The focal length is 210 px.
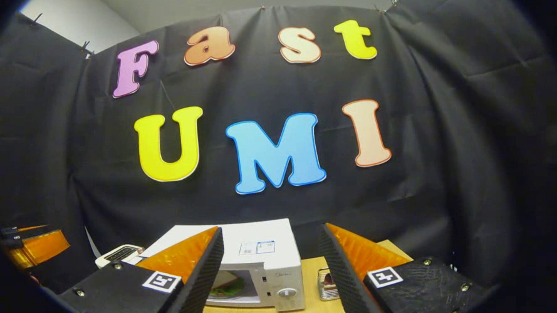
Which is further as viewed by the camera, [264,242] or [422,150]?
[422,150]

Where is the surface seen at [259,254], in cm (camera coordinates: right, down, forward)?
(-4.2, 26.3, 41.8)

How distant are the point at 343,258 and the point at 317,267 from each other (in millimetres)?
663

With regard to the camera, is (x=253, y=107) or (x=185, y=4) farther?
(x=185, y=4)

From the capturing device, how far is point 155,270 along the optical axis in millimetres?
75

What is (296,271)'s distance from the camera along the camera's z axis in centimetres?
36.0

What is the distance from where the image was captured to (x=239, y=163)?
724 mm

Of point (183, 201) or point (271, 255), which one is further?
point (183, 201)

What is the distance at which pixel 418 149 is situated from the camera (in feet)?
2.37

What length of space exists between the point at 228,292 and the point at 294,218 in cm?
39.3

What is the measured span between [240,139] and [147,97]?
46.7 cm

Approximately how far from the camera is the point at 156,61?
68.1cm

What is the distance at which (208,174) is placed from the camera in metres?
0.71

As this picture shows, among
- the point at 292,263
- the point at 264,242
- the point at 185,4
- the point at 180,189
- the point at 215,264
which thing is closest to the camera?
the point at 215,264

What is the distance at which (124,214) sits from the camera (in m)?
0.65

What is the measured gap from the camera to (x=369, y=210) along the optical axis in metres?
0.73

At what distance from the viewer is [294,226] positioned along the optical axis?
0.72 m

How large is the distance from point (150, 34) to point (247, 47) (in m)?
0.54

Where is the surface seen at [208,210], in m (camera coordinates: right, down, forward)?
(-0.264, 0.235, 0.706)

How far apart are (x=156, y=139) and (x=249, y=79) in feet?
1.50

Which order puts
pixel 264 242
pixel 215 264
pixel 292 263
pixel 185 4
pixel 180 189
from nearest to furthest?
pixel 215 264 → pixel 292 263 → pixel 264 242 → pixel 180 189 → pixel 185 4

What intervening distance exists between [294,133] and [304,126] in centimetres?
5.3

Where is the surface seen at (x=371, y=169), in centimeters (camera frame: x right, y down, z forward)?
(37.8, 6.3, 74.8)
